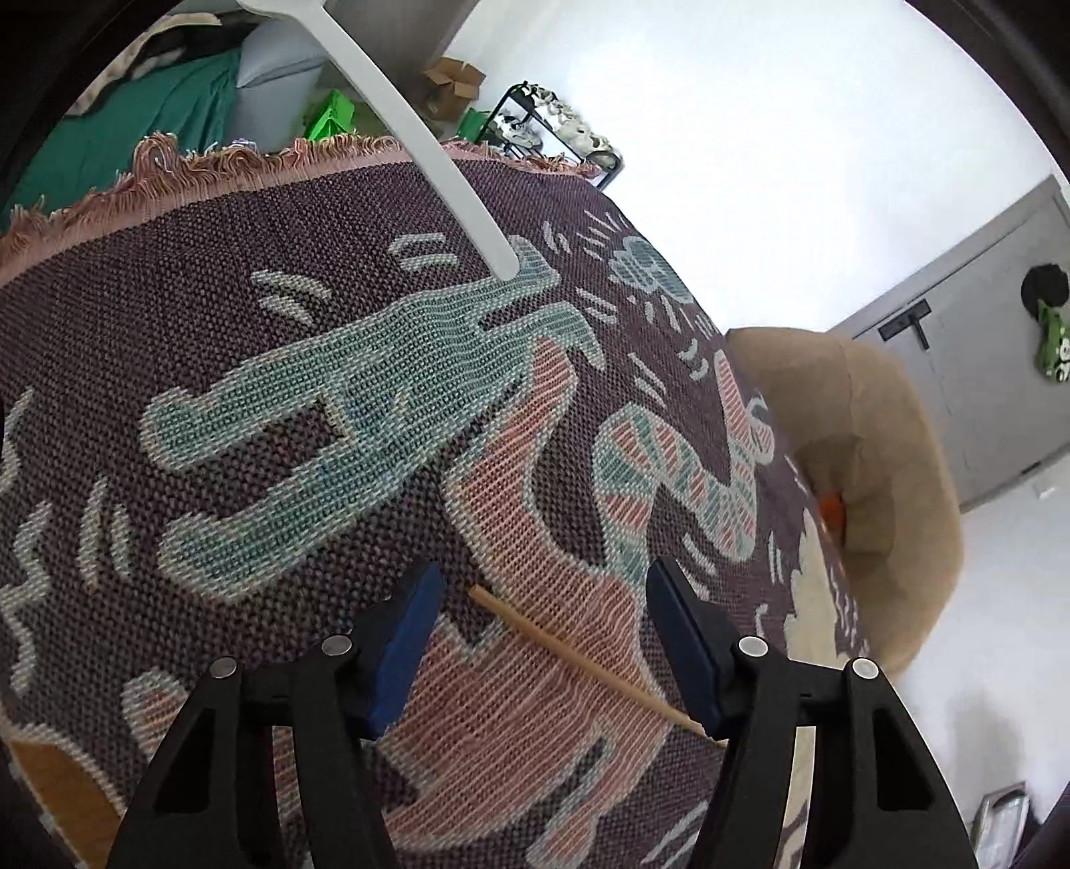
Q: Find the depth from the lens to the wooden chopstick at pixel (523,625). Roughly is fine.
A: Roughly 13 centimetres.
